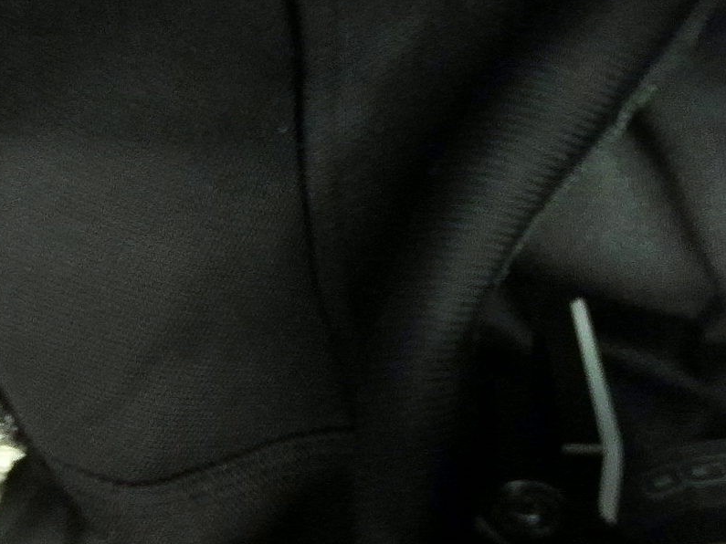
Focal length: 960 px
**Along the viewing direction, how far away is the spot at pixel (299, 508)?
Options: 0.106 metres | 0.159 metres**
0.159 metres

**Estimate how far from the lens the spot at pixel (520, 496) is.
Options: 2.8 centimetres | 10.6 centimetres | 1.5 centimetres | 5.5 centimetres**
10.6 centimetres

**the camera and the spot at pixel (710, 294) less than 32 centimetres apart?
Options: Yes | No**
Yes

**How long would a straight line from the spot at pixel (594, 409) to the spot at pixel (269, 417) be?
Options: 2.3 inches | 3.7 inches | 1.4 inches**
2.3 inches

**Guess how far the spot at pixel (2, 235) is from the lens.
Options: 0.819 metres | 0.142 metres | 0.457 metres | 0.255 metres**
0.142 metres

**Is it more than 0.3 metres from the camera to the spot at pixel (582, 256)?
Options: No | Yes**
No

